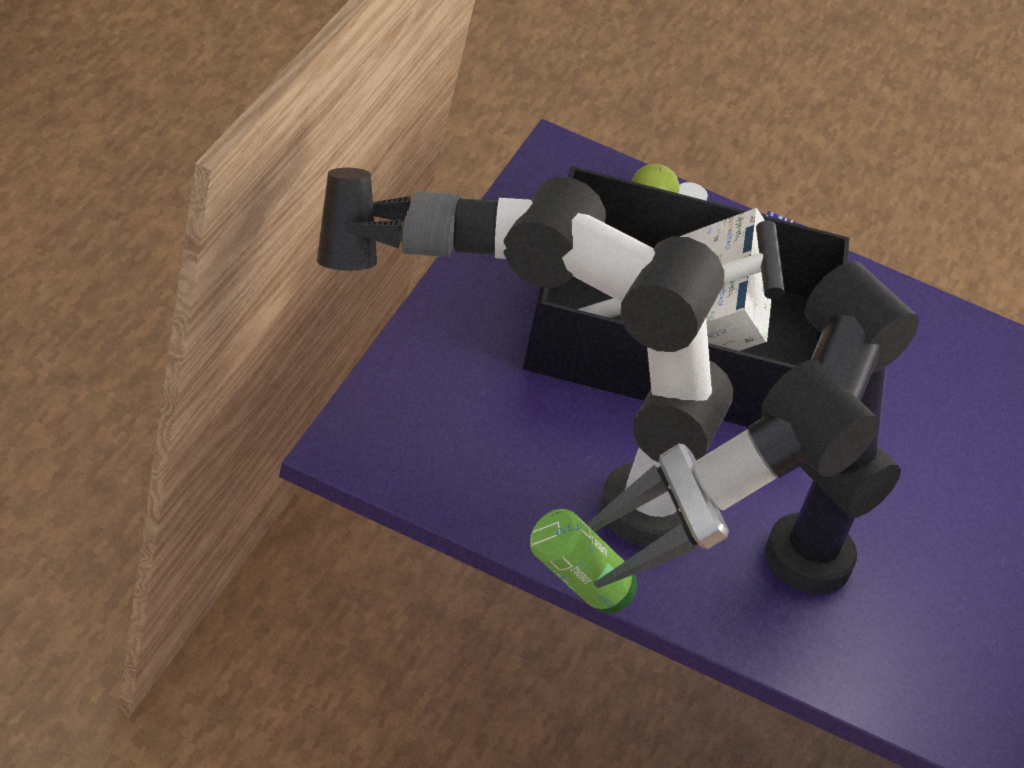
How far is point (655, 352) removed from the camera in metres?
2.775

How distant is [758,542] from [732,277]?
1.200 ft

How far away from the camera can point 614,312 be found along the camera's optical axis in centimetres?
317.3

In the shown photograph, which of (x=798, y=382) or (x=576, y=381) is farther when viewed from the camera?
(x=576, y=381)

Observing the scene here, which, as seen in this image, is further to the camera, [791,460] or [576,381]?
[576,381]

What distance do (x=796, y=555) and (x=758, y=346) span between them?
41.6 cm

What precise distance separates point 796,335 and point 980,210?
57.81 inches

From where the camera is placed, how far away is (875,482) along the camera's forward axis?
9.259 feet

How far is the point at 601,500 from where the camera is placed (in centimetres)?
296.3

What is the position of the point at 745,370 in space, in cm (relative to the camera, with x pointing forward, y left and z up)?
(307.2, -30.4, 1.8)

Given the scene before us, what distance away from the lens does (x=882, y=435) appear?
3181 mm

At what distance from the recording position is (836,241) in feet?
10.762

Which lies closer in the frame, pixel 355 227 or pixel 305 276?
pixel 355 227

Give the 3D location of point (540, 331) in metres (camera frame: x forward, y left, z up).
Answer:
(3.080, -0.037, 0.069)

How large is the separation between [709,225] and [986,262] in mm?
1409

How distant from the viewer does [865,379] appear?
2.543 meters

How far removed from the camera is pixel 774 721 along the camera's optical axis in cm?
358.6

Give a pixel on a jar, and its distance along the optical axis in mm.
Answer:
(581, 560), 2532 mm
